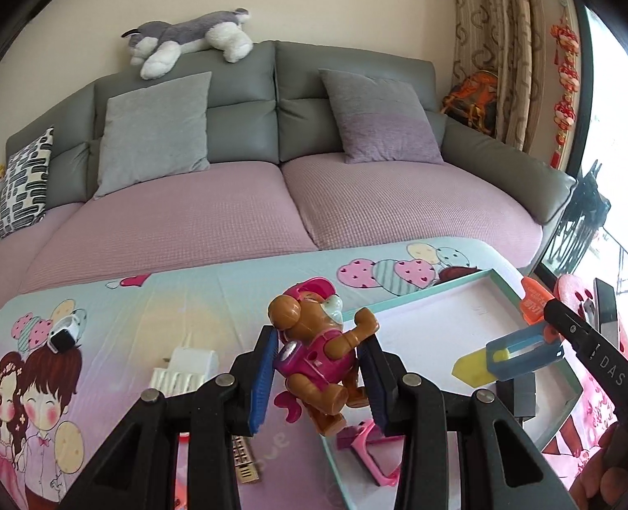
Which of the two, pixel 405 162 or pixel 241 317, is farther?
pixel 405 162

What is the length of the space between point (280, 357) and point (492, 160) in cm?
105.2

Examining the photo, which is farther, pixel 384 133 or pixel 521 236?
pixel 384 133

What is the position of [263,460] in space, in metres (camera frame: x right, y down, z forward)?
(-0.042, 0.166, 0.153)

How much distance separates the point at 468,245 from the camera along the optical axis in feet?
1.319

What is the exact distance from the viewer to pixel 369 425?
0.156 m

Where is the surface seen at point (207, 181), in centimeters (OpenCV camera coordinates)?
(-27.7, -19.5, 59.8)

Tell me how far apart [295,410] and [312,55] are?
3.555 ft

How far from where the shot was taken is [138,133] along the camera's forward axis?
1.860ft

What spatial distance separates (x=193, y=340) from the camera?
24.1 cm

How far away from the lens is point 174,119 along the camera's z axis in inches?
23.93

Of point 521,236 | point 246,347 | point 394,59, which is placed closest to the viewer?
point 246,347

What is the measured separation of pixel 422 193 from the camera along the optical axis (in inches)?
22.30

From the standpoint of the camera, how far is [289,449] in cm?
16.3

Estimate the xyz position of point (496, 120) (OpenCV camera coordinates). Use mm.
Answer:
(894, -684, 876)

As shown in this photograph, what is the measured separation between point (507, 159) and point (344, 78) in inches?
26.69

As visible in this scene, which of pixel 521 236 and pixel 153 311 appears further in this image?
pixel 521 236

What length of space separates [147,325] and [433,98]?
1.330 metres

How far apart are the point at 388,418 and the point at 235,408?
0.047 m

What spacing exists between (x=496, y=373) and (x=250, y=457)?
0.674 feet

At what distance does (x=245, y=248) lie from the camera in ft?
1.317

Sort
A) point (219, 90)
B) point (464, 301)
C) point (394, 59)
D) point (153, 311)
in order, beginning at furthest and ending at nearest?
1. point (394, 59)
2. point (219, 90)
3. point (464, 301)
4. point (153, 311)

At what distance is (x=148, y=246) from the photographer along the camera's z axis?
1.258ft
